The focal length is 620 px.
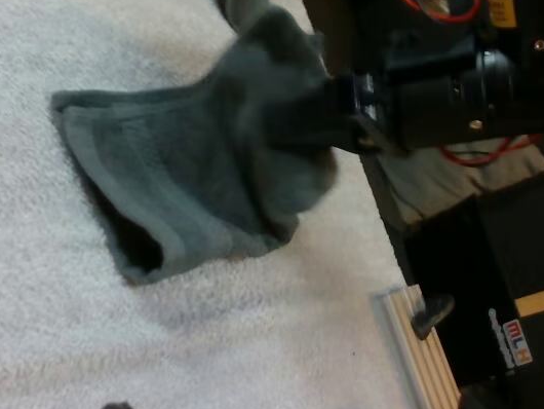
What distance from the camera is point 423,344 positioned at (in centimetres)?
62.1

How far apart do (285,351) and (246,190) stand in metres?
0.127

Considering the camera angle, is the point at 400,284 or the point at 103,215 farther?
the point at 400,284

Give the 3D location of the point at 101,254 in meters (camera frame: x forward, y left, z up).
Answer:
(0.372, 0.101, -0.030)

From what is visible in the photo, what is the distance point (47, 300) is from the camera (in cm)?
33.5

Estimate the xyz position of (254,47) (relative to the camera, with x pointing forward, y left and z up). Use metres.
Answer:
(0.413, 0.012, 0.103)

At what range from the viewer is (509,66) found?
32.1 centimetres

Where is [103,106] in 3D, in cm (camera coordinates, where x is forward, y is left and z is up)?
(41.2, 11.1, 6.4)

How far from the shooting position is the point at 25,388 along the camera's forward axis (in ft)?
1.013

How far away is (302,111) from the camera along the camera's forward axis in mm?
392

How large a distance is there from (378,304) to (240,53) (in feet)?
0.980

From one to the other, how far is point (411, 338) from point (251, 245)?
0.224 m

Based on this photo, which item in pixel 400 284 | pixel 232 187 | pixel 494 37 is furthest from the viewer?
pixel 400 284

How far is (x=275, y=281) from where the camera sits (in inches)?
19.48

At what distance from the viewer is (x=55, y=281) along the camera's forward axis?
0.343 metres

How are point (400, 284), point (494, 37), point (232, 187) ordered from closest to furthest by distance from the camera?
point (494, 37)
point (232, 187)
point (400, 284)

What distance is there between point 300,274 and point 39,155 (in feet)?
0.792

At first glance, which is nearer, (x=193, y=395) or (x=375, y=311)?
(x=193, y=395)

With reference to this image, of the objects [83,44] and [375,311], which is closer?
[83,44]

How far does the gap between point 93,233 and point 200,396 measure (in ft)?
0.400

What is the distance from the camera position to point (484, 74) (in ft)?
1.068

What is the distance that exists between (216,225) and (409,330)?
262 mm

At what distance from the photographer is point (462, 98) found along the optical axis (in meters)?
0.332
